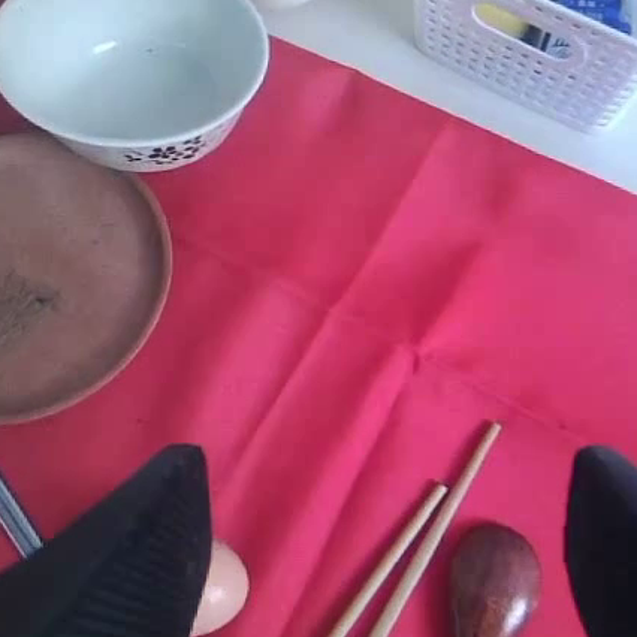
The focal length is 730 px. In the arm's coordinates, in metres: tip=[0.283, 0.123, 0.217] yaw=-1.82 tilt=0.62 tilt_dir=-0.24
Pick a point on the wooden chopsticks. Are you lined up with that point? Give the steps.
Wooden chopsticks: pixel (423, 551)
Spot straight below the gripper: (380, 493)
Offset right in the image ≈ 0.020 m
Offset up in the image ≈ -0.025 m
Image right, in the arm's axes = (cos(yaw), sin(yaw)) = (cos(-1.82), sin(-1.82)) = (-0.247, -0.969)
Image up, in the arm's axes = (-sin(yaw), cos(yaw)) = (0.969, -0.247)
Move = offset right · image right + offset up · image up = 0.020 · (-0.247, -0.969) + (-0.025) · (0.969, -0.247) = (-0.029, -0.013) m
New position = tip + move = (0.283, 0.123) + (-0.029, -0.013) = (0.254, 0.110) m
Length of the move = √((-0.029)² + (-0.013)²) = 0.032 m
Lined up (within 0.02 m)? 0.032 ≥ 0.02, so no
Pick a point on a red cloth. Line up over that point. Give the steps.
Red cloth: pixel (583, 338)
Spot straight below the gripper: (380, 493)
Offset right in the image ≈ 0.101 m
Offset up in the image ≈ 0.077 m
Image right, in the arm's axes = (cos(yaw), sin(yaw)) = (cos(-1.82), sin(-1.82)) = (-0.247, -0.969)
Image up, in the arm's axes = (-sin(yaw), cos(yaw)) = (0.969, -0.247)
Move = offset right · image right + offset up · image up = 0.101 · (-0.247, -0.969) + 0.077 · (0.969, -0.247) = (0.050, -0.117) m
New position = tip + move = (0.283, 0.123) + (0.050, -0.117) = (0.333, 0.006) m
Length of the move = √(0.050² + (-0.117)²) = 0.127 m
Already lined up (within 0.02 m)? 0.127 ≥ 0.02, so no
